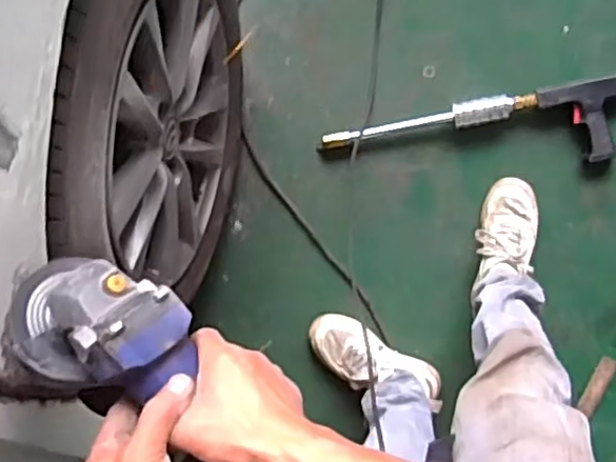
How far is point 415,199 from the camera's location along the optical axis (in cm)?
125.2

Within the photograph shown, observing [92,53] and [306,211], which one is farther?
[306,211]

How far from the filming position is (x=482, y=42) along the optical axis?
3.898ft

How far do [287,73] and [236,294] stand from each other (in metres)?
0.43

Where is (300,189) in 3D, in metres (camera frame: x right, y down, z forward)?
(-0.010, -0.078, 1.255)

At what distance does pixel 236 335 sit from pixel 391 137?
484mm

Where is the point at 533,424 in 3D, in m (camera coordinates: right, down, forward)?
(0.222, 0.191, 0.626)

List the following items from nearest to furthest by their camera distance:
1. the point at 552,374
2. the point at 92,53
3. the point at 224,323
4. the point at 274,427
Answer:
the point at 274,427
the point at 92,53
the point at 552,374
the point at 224,323

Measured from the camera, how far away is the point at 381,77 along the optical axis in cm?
122.5

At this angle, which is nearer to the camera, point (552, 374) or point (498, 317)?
point (552, 374)

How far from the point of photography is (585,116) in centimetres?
115.6

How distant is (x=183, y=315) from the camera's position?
0.51m

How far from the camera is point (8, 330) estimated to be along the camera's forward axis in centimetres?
54.7

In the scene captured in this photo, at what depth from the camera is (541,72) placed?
1.17 metres

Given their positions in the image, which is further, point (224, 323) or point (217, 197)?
point (224, 323)

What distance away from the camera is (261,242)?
129.2cm

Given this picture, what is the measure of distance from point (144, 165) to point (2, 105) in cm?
36.2

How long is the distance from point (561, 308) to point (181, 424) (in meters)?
0.94

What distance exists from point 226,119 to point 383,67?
0.31m

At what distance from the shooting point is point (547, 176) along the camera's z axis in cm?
119.6

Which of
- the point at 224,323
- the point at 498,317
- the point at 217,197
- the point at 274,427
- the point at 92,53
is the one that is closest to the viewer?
the point at 274,427

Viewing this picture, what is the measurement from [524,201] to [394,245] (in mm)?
267

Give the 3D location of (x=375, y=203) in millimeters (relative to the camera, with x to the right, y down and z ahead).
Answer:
(133, -53, 1266)
